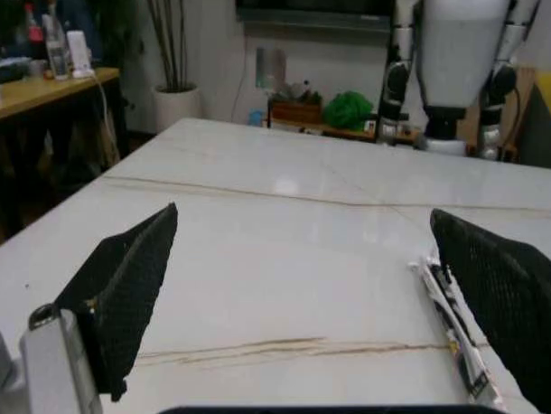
How far away does the stick wrapper at pixel (450, 321) sit from the point where this was shot? about 0.365 metres
What depth does the camera see the spot at (397, 349) at? about 0.370 metres
Estimate the extra distance from the camera to the spot at (171, 217) compared with the spot at (110, 319). about 0.037 metres
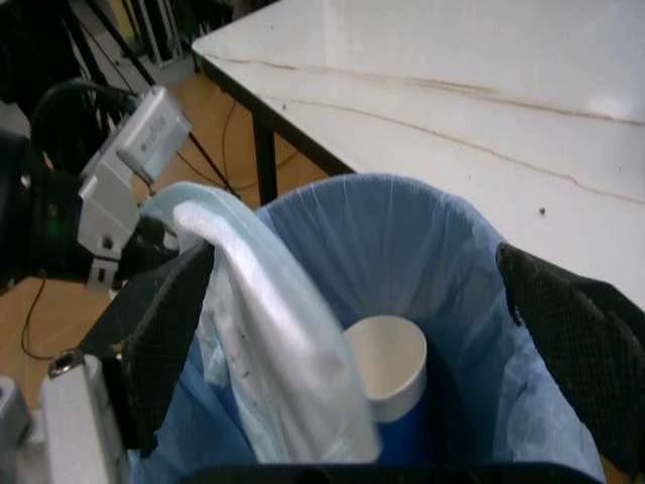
How far away does the spot at (243, 84) sit from the point where this was shot? about 0.602 metres
What depth does the camera see the spot at (515, 123) at? about 0.394 metres
Estimate the extra distance from the camera to the spot at (287, 165) compared with the spot at (575, 91). about 1.325 metres
